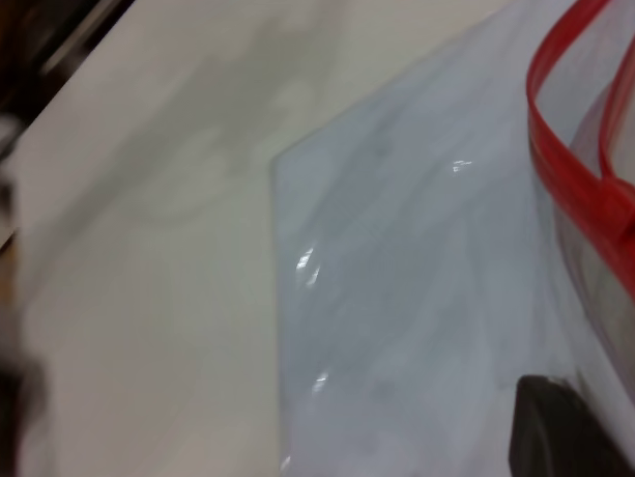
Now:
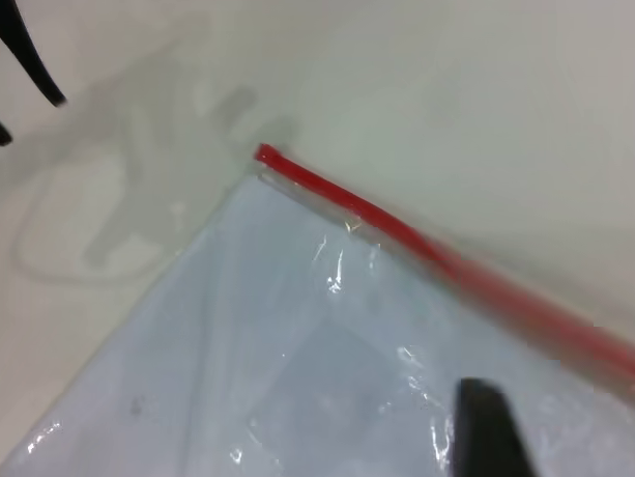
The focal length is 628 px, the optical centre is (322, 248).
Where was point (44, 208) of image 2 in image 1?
[192, 214]
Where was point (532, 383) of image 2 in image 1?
out of view
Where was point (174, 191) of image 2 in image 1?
[333, 169]
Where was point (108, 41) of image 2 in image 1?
[238, 42]
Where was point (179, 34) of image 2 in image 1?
[314, 15]
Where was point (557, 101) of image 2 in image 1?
out of view
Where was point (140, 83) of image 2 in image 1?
[278, 72]
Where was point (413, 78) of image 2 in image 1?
out of view
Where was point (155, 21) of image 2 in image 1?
[286, 10]
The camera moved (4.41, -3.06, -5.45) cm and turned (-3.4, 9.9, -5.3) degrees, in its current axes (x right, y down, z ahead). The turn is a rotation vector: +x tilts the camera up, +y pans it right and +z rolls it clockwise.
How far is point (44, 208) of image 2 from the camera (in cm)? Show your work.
In image 1: (192, 214)
Lens distortion: small
Corrected for the turn = (192, 214) rotated by (3.4, -9.9, 5.3) degrees = (78, 156)
Shift in y = 156 − 208 = -52 px
Pixels from centre = 156 − 248 = -92 px
Depth = (focal length × move down − pixels from centre × move ahead) / shift = (628 × (-3.06) − (-92) × (-5.45)) / (-52) = (-1921.68 − 501.4) / (-52) = -2423.08 / (-52) = 46.6 cm
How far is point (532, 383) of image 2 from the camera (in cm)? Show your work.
In image 1: out of view, so can't triangulate
Depth ≈ 24.1 cm
